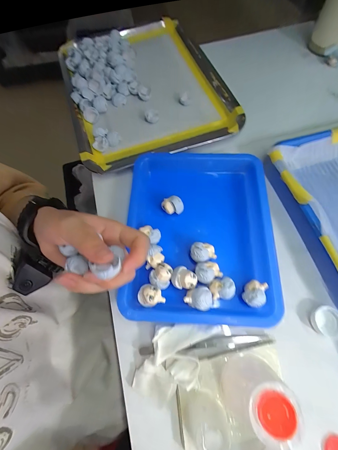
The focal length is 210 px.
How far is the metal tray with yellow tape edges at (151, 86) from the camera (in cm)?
36.9
